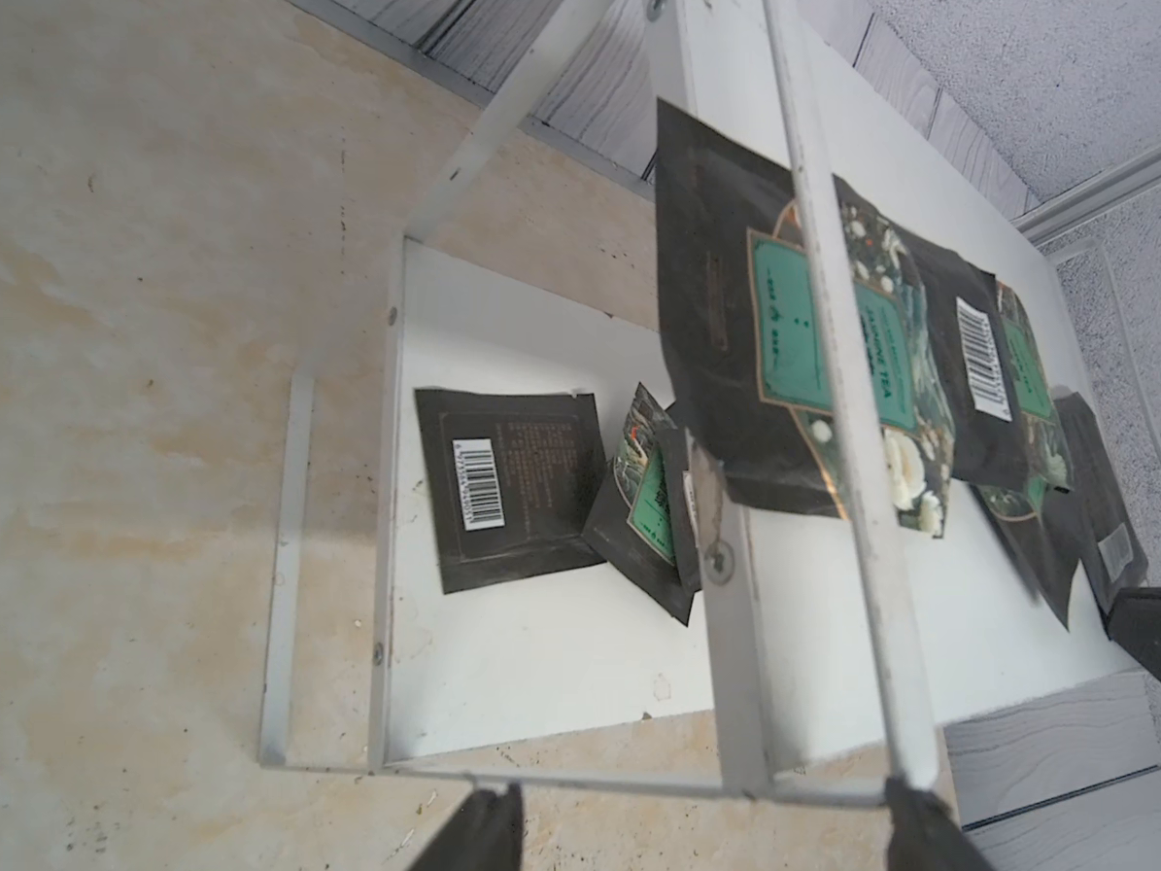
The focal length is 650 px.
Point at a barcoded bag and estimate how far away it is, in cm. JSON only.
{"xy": [510, 448], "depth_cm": 28.5}
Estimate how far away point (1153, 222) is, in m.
0.742
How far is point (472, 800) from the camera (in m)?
0.087
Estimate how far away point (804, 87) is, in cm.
12.8
